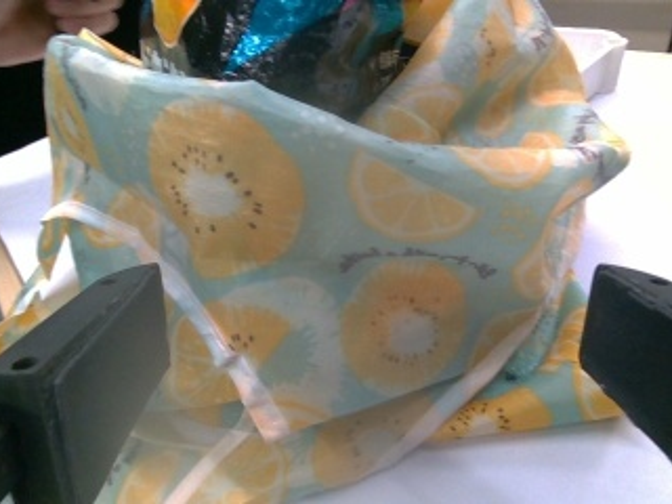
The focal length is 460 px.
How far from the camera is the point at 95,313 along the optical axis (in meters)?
0.067

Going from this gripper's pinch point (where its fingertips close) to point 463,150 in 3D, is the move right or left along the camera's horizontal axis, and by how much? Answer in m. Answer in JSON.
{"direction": "right", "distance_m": 0.026}

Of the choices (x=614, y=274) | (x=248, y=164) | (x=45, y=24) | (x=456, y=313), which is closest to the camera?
(x=614, y=274)

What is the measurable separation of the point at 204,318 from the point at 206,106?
0.204ft

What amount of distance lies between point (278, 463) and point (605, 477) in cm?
11.4

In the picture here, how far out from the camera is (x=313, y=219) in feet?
0.404

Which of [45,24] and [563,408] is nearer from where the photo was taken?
[563,408]

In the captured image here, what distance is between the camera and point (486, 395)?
173mm

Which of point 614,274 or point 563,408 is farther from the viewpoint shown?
point 563,408

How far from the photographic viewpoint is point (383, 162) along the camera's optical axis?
0.383 feet

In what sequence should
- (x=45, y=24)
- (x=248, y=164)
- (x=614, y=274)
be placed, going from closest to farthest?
(x=614, y=274), (x=248, y=164), (x=45, y=24)

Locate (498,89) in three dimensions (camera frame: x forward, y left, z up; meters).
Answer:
(0.174, -0.062, 0.062)

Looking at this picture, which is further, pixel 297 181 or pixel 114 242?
pixel 114 242

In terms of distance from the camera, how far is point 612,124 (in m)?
0.325

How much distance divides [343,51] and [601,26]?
149.8cm

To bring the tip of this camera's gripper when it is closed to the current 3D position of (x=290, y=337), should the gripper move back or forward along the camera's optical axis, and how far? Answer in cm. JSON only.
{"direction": "forward", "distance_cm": 2.4}

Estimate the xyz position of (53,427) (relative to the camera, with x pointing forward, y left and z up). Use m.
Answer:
(0.055, 0.035, -0.021)

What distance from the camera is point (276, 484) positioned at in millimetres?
159

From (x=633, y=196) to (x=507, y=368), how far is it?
0.156 m

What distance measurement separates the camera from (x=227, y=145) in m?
0.116

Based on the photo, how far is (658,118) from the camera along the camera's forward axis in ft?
1.051

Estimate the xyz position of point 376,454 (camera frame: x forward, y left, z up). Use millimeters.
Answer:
(166, -15, -74)

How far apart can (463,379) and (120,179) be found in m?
0.134

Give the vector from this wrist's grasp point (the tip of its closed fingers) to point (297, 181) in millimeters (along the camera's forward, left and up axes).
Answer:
(6, 18, 25)

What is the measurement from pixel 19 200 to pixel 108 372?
1.438 feet

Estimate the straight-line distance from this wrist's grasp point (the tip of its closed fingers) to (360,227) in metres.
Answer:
0.018

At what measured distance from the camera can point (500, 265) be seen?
13.6 centimetres
